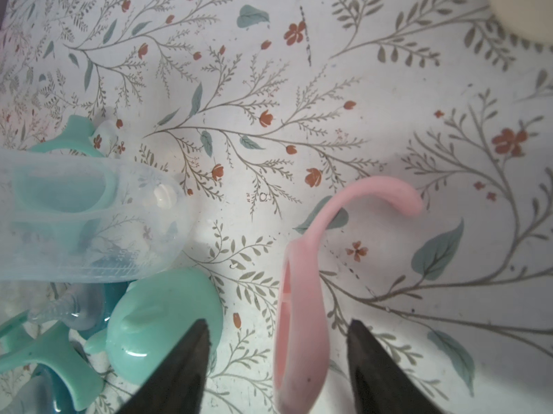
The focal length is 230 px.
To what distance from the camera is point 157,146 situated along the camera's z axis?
215 mm

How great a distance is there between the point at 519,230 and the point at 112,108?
1.127ft

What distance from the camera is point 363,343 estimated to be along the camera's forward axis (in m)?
0.086

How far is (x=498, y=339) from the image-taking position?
0.106 m

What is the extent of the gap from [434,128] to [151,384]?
159 mm

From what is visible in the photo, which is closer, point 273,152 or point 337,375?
point 337,375

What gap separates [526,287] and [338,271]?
82 millimetres

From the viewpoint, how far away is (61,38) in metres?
0.322

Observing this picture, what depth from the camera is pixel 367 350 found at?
82 mm

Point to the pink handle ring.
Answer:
(303, 336)

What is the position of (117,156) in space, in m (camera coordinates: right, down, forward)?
(-0.164, -0.049, 0.239)

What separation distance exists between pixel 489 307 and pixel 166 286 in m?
0.176

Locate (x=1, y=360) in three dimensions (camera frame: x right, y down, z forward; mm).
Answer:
(-213, 111, 183)

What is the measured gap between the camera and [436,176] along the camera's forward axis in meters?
0.121

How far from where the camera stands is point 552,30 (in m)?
0.096

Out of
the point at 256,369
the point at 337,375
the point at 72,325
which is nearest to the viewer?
the point at 337,375

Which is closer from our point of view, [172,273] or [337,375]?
[337,375]

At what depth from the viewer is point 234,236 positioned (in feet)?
0.558
